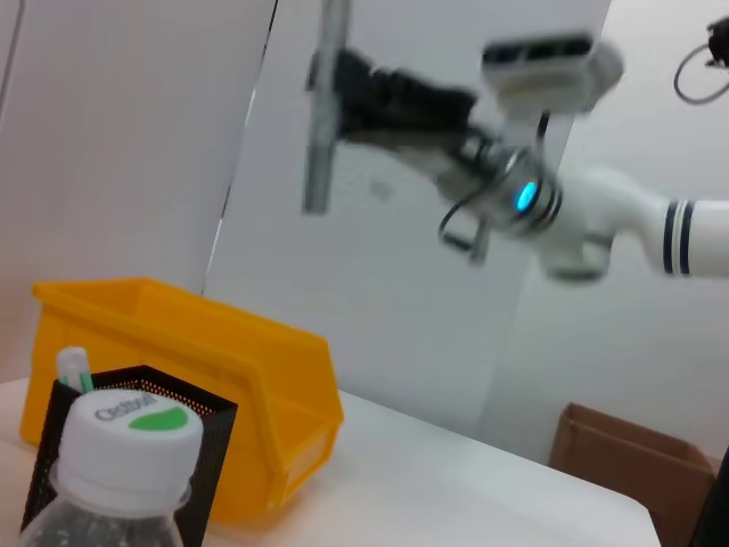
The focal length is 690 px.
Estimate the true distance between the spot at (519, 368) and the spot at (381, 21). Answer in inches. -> 84.2 inches
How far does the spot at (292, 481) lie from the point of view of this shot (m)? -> 0.485 metres
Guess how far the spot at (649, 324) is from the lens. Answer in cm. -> 268.1 centimetres
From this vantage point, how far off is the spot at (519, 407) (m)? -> 2.809 metres
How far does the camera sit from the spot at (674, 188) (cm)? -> 251.4 centimetres
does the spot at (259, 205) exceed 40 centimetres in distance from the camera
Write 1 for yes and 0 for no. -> 1
